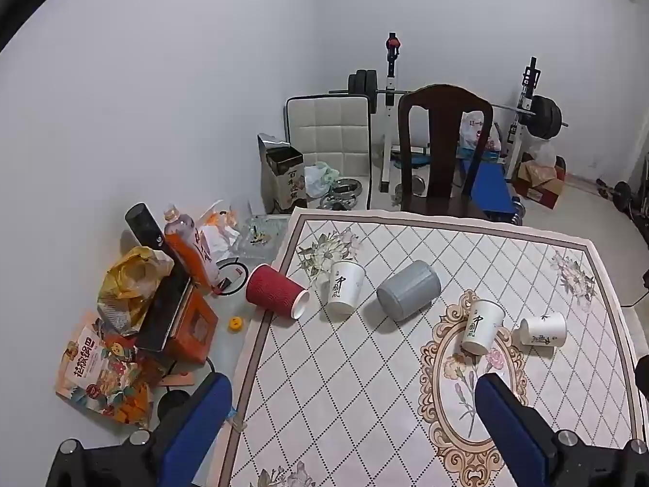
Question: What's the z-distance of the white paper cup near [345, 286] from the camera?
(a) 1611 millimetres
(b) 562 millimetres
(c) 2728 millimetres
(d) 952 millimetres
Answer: b

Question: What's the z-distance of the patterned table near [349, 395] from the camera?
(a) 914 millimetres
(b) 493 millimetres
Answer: b

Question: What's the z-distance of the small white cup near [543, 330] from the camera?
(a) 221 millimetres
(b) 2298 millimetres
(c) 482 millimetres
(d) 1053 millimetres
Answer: c

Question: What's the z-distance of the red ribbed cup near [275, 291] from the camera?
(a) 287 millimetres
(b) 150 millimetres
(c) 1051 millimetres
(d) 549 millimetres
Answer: d

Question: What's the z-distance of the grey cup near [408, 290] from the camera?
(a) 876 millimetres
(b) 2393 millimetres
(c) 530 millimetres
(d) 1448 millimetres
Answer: c

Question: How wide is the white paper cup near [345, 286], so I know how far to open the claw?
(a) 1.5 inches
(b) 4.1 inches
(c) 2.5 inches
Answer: c

